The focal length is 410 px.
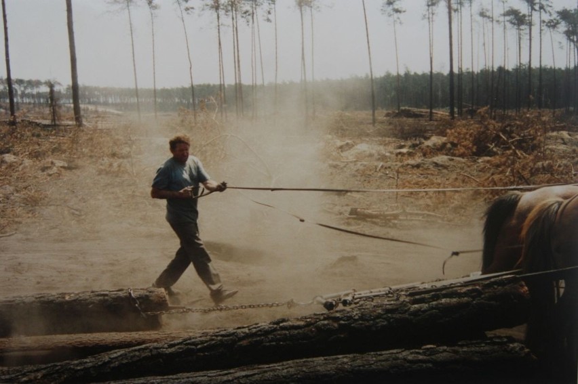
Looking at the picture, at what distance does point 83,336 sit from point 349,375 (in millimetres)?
2258

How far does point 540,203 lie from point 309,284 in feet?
9.86

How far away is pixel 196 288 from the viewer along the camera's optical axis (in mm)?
5652

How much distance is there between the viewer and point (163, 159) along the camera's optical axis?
14.0 meters

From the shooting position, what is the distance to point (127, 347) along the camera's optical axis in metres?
3.23

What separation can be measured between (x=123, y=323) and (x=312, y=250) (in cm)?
394

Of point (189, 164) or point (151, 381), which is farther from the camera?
point (189, 164)

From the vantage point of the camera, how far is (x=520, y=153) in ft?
38.3

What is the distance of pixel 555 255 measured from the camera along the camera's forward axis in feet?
10.7

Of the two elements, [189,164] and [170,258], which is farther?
[170,258]

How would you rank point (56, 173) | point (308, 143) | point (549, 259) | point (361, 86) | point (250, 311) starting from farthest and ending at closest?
1. point (361, 86)
2. point (308, 143)
3. point (56, 173)
4. point (250, 311)
5. point (549, 259)

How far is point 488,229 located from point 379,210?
4934 millimetres

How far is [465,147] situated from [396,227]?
7.73 metres

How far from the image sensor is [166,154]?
14547 millimetres

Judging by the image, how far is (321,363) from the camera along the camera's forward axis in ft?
8.64

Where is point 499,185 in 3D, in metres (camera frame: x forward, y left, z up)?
(9.79, -5.07, 0.16)

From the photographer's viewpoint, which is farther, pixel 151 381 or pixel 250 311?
pixel 250 311

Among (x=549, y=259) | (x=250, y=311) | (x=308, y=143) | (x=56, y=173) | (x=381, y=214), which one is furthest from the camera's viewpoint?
(x=308, y=143)

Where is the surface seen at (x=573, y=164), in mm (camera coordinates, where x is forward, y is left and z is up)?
(10203, -7145, 681)

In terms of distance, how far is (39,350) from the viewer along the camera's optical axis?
3311 millimetres

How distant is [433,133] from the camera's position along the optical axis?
1950cm

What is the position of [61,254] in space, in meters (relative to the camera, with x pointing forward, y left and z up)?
(6.97, 3.90, -1.08)

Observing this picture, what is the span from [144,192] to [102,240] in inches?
121
